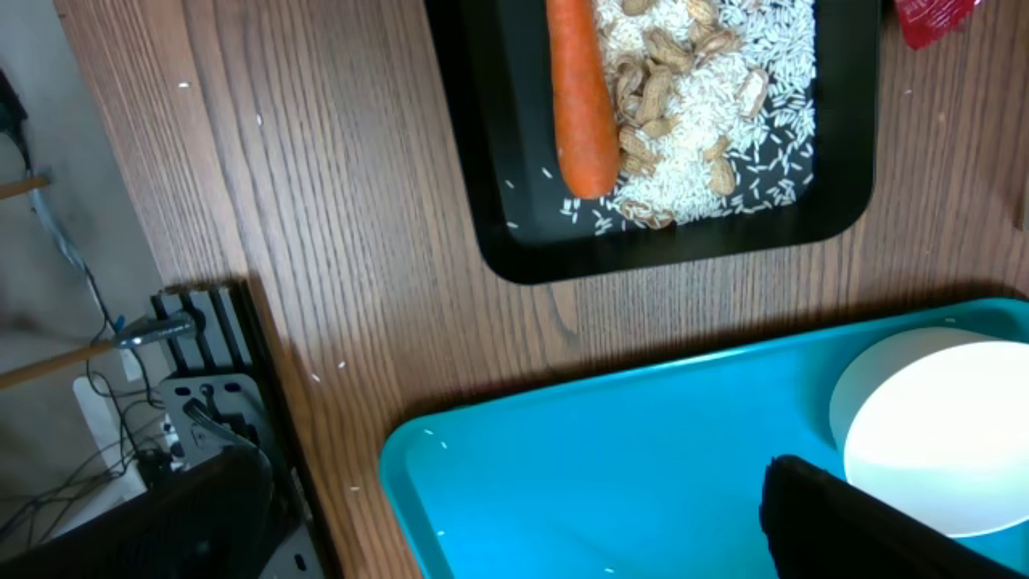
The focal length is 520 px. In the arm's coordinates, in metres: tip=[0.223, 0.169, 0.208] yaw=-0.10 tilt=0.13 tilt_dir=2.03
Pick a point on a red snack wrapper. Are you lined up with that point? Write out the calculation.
Red snack wrapper: pixel (923, 29)
Going straight down, the gripper lands at: (542, 222)
Gap right in the picture: about 0.161 m
Gap up in the picture: about 0.096 m
Picture right, in the arm's axes = (cos(yaw), sin(yaw)) = (cos(-0.10), sin(-0.10)) = (0.995, -0.100)
Picture up, in the arm's axes = (-sin(yaw), cos(yaw)) = (0.100, 0.995)
Move = gap right * picture right + gap up * picture up = 0.161 * (0.995, -0.100) + 0.096 * (0.100, 0.995) = (0.170, 0.079) m
New position = tip + move = (0.223, 0.169) + (0.170, 0.079) = (0.393, 0.248) m
Length of the move = sqrt(0.170^2 + 0.079^2) = 0.187 m
Lined up (within 0.02 m)? 0.187 >= 0.02, so no
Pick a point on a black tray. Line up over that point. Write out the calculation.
Black tray: pixel (491, 41)
Going straight down, the gripper lands at: (542, 222)
Gap right in the picture: about -0.028 m
Gap up in the picture: about 0.094 m
Picture right, in the arm's axes = (cos(yaw), sin(yaw)) = (cos(-0.10), sin(-0.10)) = (0.995, -0.100)
Picture up, in the arm's axes = (-sin(yaw), cos(yaw)) = (0.100, 0.995)
Move = gap right * picture right + gap up * picture up = -0.028 * (0.995, -0.100) + 0.094 * (0.100, 0.995) = (-0.018, 0.096) m
New position = tip + move = (0.223, 0.169) + (-0.018, 0.096) = (0.205, 0.265) m
Length of the move = sqrt((-0.018)^2 + 0.096^2) = 0.098 m
Lined up to begin with (within 0.02 m)? 0.098 >= 0.02, so no
